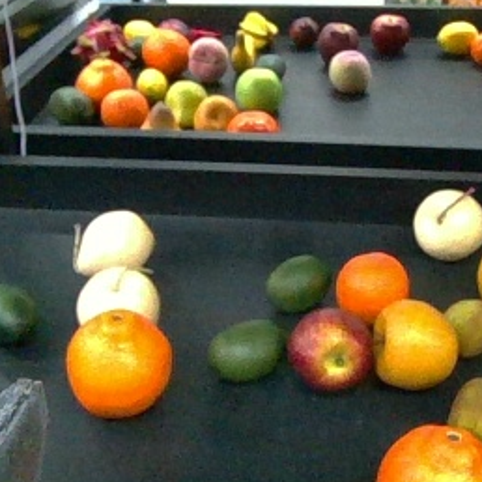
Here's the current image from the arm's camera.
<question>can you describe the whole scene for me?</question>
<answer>there are two black surfaces with raised edges, one behind the other, both holding different kinds of fruit. the nearer one has oranges, pale round fruit with stems, dark green fruit and a red apple spread around. the farther one has a crowded cluster of colourful fruit on its left side and a few more pieces scattered to the right.</answer>
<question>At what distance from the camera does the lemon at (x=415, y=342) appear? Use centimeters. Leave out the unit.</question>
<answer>70.7</answer>
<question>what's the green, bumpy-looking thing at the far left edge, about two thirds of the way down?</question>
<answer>it looks like a dark green avocado, partly cut off by the edge.</answer>
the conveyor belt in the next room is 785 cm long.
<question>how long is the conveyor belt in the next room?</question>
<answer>it's 785 cm long.</answer>
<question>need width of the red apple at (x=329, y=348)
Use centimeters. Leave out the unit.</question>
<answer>7.9</answer>
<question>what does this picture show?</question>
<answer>it shows lots of assorted fruit spread out across two black trays.</answer>
